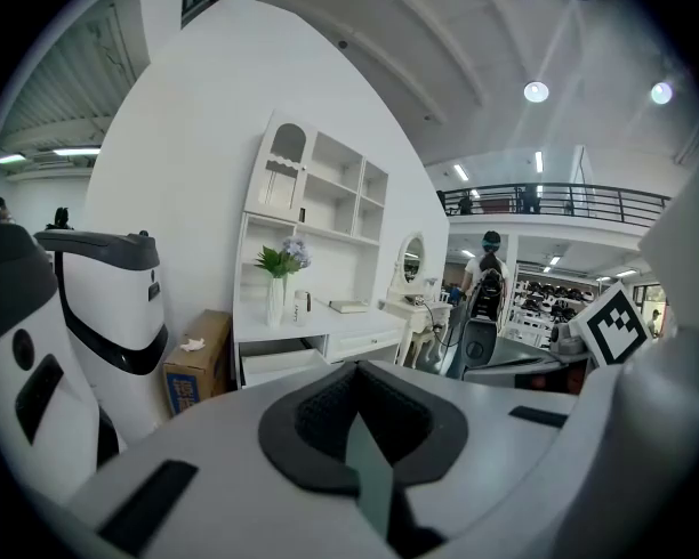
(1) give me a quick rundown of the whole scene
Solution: The wrist camera looks out over the gripper at a white desk with a hutch, holding a vase of flowers and a few small items. A cardboard box and white-and-black machines are to the left, and a white vanity with an oval mirror is to the right. Further back, a person stands near a railed upper level, and a black-and-white fiducial marker is visible at the right.
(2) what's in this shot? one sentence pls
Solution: A fisheye view of a large white indoor space, with a white desk and hutch against a wall, white-and-black machines on the left, and a person near a balcony area on the right.
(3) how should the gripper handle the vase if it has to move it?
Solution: Gently, upright, gripping the vase body
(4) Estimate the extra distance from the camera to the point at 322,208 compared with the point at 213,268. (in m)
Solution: ~0.39 metres
